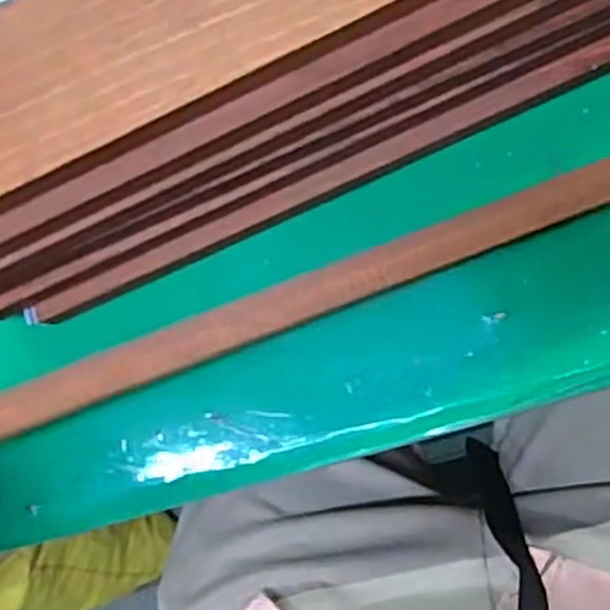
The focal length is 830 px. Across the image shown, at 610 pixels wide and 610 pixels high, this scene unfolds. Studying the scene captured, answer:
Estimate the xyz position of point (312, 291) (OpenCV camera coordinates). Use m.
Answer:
(0.003, -0.005, 0.297)

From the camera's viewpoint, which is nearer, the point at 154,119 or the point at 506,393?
the point at 154,119

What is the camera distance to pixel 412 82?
309 mm

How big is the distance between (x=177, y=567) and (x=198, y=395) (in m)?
0.179

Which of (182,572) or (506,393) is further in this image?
(182,572)

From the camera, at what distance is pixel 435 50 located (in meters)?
0.297

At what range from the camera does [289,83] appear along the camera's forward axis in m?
0.289

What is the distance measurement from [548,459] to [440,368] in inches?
5.88

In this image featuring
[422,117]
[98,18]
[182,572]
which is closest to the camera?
[98,18]

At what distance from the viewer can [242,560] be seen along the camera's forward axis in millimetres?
473

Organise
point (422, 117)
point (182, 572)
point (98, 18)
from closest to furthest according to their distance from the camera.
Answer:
point (98, 18), point (422, 117), point (182, 572)

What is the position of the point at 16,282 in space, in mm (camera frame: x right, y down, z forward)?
(-116, -9, 350)

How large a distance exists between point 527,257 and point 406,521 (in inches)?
7.49

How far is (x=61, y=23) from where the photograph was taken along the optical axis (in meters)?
0.291

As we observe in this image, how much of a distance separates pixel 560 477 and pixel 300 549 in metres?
0.151

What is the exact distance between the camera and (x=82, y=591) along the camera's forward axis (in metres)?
0.955

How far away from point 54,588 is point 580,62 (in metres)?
0.816

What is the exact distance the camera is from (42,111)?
0.971ft

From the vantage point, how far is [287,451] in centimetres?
35.8

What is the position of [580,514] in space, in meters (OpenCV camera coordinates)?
(0.150, 0.114, 0.436)

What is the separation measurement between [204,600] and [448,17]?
1.138 feet

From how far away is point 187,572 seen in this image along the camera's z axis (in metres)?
0.493
